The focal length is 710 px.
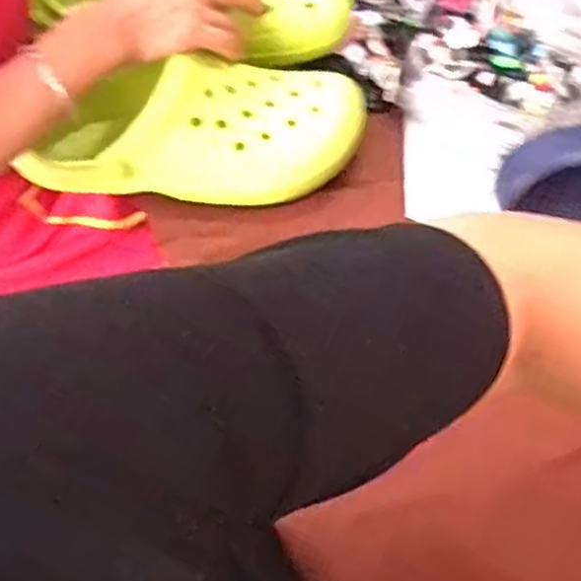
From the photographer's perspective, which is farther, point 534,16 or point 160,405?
point 534,16

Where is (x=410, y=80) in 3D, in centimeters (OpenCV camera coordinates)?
(10.7, -18.7, 64.0)

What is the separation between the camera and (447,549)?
19.26 inches

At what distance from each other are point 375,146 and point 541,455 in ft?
0.985

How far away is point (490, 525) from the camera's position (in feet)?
1.634

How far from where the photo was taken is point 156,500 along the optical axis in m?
0.229

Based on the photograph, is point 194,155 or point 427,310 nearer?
point 427,310

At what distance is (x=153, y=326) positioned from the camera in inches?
8.53

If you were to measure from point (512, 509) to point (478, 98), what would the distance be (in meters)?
0.351

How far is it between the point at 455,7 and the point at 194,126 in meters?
0.285

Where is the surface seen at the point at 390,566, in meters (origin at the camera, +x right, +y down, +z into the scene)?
(0.068, 0.189, 0.482)

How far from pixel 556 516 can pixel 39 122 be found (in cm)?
46.6

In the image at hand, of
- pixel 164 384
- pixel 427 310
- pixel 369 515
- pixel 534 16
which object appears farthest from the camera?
pixel 534 16

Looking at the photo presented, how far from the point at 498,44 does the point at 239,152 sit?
10.52 inches

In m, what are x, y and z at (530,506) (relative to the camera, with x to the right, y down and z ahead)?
(0.172, 0.155, 0.503)

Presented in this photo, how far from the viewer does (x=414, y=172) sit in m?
0.637

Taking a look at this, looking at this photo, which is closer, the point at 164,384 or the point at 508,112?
the point at 164,384

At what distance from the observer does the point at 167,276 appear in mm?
216

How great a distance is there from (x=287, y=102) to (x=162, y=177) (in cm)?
12.0

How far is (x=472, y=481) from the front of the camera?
20.13 inches

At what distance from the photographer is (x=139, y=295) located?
0.210 m

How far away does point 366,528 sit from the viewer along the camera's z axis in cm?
49.0

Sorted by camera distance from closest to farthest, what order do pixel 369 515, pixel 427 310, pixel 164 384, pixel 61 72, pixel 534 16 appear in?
pixel 164 384, pixel 427 310, pixel 369 515, pixel 61 72, pixel 534 16
